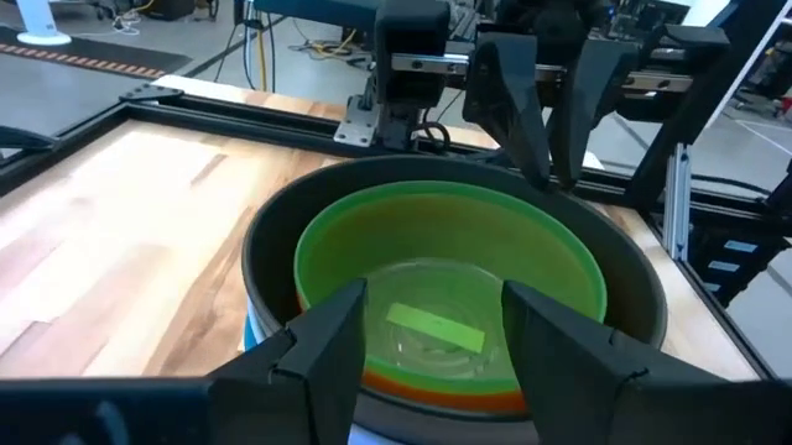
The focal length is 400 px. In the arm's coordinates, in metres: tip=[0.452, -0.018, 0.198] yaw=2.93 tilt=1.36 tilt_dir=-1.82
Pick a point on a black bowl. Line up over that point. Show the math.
Black bowl: at (344, 174)
Spot straight below the gripper: below the picture
Error right in the picture ≈ -0.035 m
Error up in the picture ≈ 0.092 m
Picture right, in the arm's axes = (cos(yaw), sin(yaw)) = (cos(2.93), sin(2.93)) = (-0.978, 0.210)
Picture up, in the arm's axes = (-sin(yaw), cos(yaw)) = (-0.210, -0.978)
Move = error right × picture right + error up × picture up = -0.035 × (-0.978, 0.210) + 0.092 × (-0.210, -0.978) = (0.015, -0.097) m
New position = tip + move = (0.452, -0.018) + (0.015, -0.097) = (0.467, -0.115) m
Distance to move = √(0.015² + (-0.097)²) = 0.098 m
Lined up before the move (within 0.02 m)? 0.098 ≥ 0.02, so no
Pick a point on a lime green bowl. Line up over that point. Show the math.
Lime green bowl: at (438, 239)
Spot straight below the gripper: below the picture
Error right in the picture ≈ 0.015 m
Error up in the picture ≈ 0.083 m
Picture right, in the arm's axes = (cos(yaw), sin(yaw)) = (cos(2.93), sin(2.93)) = (-0.978, 0.210)
Picture up, in the arm's axes = (-sin(yaw), cos(yaw)) = (-0.210, -0.978)
Move = error right × picture right + error up × picture up = 0.015 × (-0.978, 0.210) + 0.083 × (-0.210, -0.978) = (-0.032, -0.078) m
New position = tip + move = (0.452, -0.018) + (-0.032, -0.078) = (0.420, -0.096) m
Distance to move = √((-0.032)² + (-0.078)²) = 0.084 m
Lined up before the move (within 0.02 m)? 0.084 ≥ 0.02, so no
